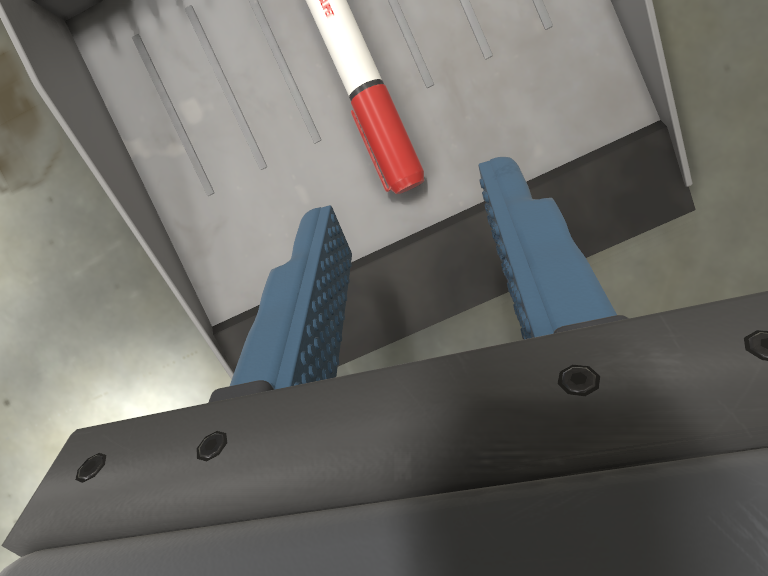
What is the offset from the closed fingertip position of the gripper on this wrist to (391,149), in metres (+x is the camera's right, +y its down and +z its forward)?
(-0.005, -0.038, 0.063)

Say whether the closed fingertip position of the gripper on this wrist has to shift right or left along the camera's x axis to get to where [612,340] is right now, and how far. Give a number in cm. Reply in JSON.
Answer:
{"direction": "right", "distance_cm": 2.1}

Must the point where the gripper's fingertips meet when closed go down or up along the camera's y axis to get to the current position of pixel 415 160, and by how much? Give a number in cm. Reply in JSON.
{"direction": "up", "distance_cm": 3.4}

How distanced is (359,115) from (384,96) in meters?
0.014

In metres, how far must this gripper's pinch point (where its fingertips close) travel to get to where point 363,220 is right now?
0.087

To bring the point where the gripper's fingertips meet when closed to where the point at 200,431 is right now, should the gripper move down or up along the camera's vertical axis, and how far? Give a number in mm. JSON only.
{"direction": "down", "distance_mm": 45}

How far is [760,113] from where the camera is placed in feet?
0.730

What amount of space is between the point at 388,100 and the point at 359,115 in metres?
0.015

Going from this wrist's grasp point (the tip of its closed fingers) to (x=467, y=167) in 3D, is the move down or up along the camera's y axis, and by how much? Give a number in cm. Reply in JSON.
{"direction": "up", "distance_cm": 3.4}

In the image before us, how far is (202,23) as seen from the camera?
23.2 centimetres

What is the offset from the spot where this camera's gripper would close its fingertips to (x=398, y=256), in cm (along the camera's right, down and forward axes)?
(-0.1, 0.9, 8.2)

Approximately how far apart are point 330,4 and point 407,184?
86 mm

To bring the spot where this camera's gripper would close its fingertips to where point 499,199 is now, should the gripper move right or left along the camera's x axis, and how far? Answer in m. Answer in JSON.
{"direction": "right", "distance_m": 0.021}

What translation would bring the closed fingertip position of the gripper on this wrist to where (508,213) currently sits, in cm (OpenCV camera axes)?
(2.1, 0.6, -3.6)

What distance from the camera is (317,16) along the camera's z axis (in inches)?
8.44

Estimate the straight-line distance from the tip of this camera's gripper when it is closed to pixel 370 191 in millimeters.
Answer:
87

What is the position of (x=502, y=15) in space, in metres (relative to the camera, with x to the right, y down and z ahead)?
(0.055, -0.127, 0.222)

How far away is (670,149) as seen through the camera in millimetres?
221

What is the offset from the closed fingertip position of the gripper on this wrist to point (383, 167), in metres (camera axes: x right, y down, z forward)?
(-0.009, -0.031, 0.068)

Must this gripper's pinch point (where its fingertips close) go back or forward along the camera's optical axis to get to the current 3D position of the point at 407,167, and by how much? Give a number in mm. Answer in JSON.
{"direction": "forward", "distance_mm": 63}
